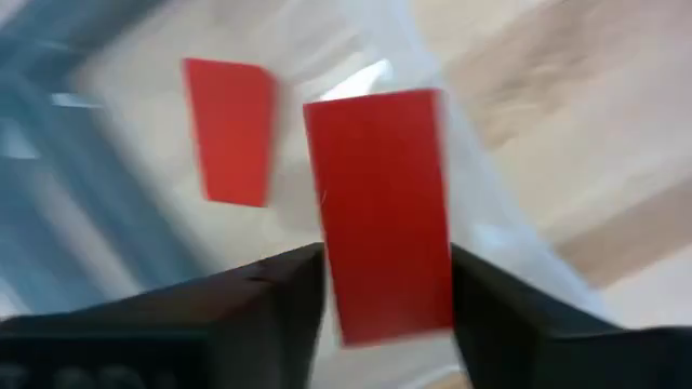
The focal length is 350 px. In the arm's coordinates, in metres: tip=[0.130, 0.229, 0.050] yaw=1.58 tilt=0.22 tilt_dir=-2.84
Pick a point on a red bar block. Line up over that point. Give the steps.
Red bar block: pixel (376, 195)
Going straight down, the gripper lands at: (381, 258)
Offset right in the picture ~ -0.003 m
Offset up in the picture ~ 0.023 m
Picture right, in the arm's axes = (cos(yaw), sin(yaw)) = (cos(1.58), sin(1.58)) = (-0.009, 1.000)
Picture up, in the arm's axes = (-sin(yaw), cos(yaw)) = (-1.000, -0.009)
Move = offset right * picture right + offset up * picture up = -0.003 * (-0.009, 1.000) + 0.023 * (-1.000, -0.009) = (-0.023, -0.003) m
New position = tip + move = (0.130, 0.229) + (-0.023, -0.003) = (0.107, 0.226) m
Length of the move = sqrt((-0.023)**2 + (-0.003)**2) = 0.023 m
Lined up before the move (within 0.02 m)? 0.023 >= 0.02, so no
